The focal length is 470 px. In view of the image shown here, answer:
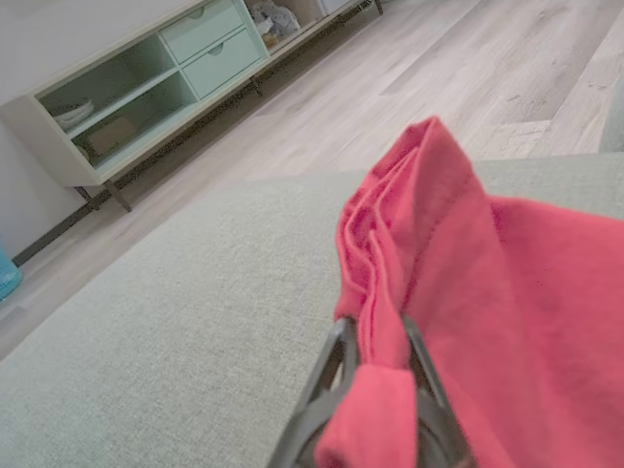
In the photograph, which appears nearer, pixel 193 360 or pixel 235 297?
pixel 193 360

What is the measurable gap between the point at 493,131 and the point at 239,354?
1.08 meters

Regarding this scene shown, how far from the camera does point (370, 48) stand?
2.38m

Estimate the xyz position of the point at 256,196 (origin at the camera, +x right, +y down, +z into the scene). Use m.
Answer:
(-0.054, -0.037, 0.489)

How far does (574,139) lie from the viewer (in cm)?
97.4

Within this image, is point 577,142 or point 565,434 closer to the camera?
point 565,434

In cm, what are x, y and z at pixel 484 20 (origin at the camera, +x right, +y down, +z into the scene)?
(69.5, -85.5, 192.7)

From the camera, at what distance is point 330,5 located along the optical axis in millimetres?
2574

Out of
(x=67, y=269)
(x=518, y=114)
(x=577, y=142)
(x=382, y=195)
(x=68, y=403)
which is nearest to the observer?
(x=382, y=195)

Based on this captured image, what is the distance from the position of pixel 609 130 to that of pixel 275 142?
1481 mm

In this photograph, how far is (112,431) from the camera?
10.40 inches

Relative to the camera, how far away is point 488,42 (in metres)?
1.70

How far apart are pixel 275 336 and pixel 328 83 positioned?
2068mm

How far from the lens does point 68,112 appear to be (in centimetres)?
196.3

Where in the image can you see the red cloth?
(615,362)

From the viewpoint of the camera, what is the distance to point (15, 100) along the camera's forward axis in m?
1.85

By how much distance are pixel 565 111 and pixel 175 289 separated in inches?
41.55

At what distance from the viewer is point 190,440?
0.746 ft
